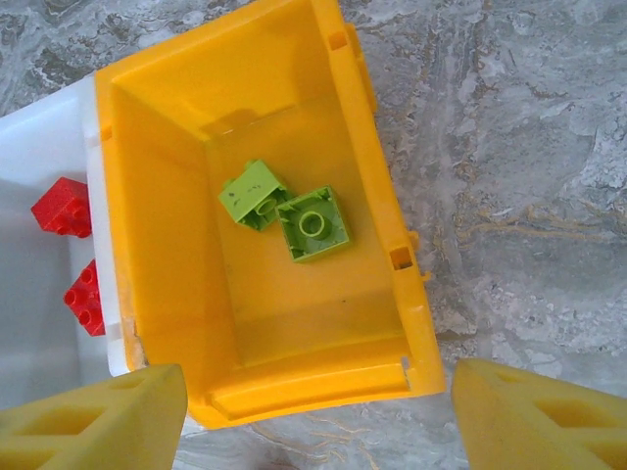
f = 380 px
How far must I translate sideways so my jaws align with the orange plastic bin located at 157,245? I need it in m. 0.074 to the left
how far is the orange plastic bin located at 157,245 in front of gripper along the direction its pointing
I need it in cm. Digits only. 9.0
